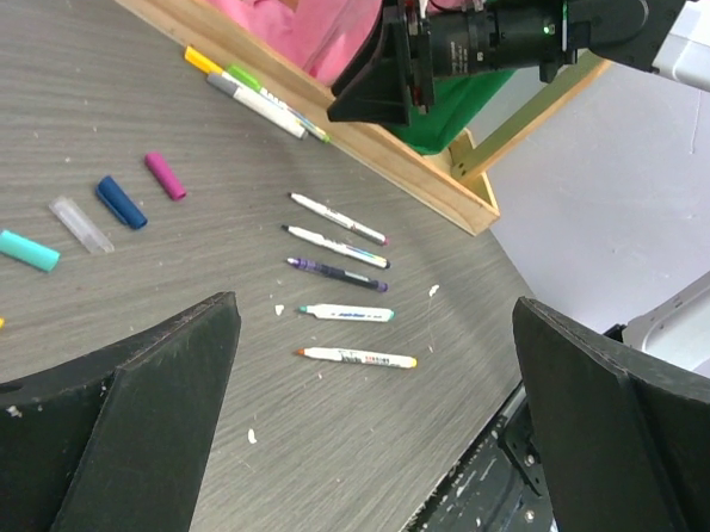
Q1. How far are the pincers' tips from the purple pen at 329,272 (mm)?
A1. 295 millimeters

